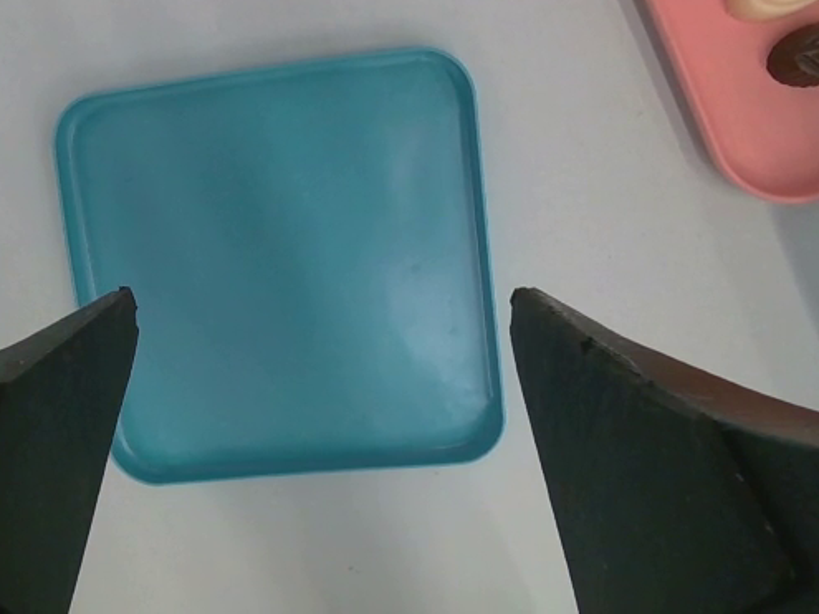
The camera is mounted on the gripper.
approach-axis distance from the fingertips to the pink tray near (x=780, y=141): 11.5 cm
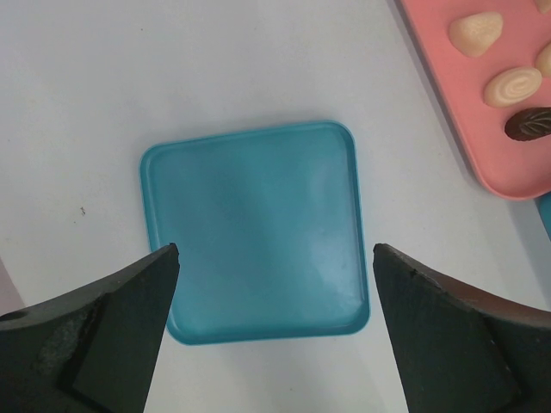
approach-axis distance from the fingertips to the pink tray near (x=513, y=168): 11.4 cm
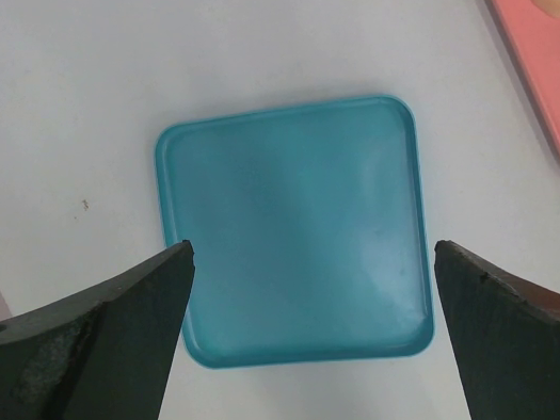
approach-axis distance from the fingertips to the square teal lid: 11.0 cm
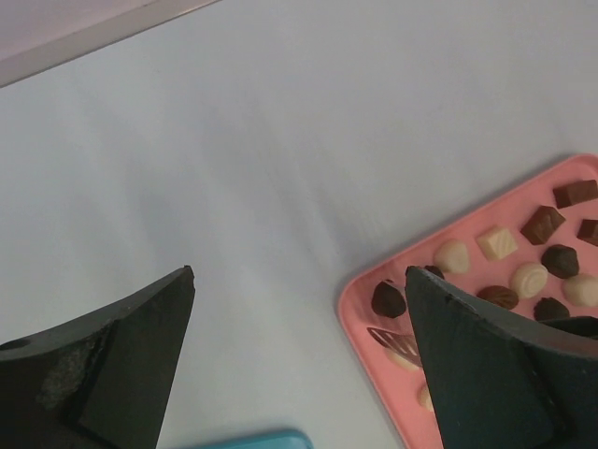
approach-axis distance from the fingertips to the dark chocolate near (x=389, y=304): 7.6 cm
